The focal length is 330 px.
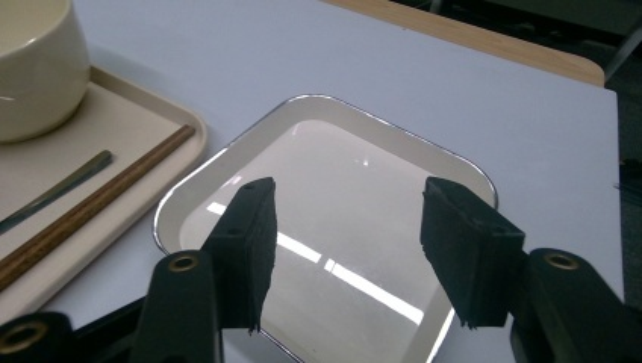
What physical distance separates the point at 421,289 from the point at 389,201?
56mm

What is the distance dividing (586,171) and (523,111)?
2.65 inches

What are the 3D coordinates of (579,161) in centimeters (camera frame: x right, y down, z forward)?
(18.7, -1.5, 23.6)

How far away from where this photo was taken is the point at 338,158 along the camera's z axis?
0.226 metres

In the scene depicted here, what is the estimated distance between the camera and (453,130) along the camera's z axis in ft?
0.820

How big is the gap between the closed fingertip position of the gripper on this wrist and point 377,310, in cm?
7.9

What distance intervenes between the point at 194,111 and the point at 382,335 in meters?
0.199

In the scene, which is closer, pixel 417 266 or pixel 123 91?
pixel 417 266

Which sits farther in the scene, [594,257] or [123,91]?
[123,91]

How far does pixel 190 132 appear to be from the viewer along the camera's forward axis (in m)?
0.222

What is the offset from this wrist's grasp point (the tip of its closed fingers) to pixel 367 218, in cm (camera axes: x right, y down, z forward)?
(1.9, 1.6, 8.4)

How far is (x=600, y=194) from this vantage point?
0.218 m

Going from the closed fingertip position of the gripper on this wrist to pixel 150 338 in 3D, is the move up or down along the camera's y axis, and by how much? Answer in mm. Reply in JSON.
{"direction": "down", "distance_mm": 17}

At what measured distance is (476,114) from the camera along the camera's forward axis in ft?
0.863

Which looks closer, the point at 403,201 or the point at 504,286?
the point at 504,286

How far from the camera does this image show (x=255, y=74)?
28.0 cm

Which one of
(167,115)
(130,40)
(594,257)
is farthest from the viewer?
(130,40)

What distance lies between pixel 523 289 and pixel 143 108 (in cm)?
25.6

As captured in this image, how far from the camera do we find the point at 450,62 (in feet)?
1.010

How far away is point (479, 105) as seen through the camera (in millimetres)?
271

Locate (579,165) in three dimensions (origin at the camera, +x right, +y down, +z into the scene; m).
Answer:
(0.185, -0.011, 0.233)

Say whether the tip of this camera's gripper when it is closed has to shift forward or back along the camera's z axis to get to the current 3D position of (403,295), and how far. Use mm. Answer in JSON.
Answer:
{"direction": "forward", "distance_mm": 55}

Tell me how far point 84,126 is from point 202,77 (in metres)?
0.094

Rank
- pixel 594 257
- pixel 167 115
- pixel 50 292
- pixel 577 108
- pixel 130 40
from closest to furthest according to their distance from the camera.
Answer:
pixel 50 292, pixel 594 257, pixel 167 115, pixel 577 108, pixel 130 40

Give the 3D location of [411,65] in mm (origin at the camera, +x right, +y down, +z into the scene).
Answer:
(83, -106, 301)

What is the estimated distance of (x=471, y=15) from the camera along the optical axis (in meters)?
1.741

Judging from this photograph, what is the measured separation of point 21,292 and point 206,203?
0.094 meters
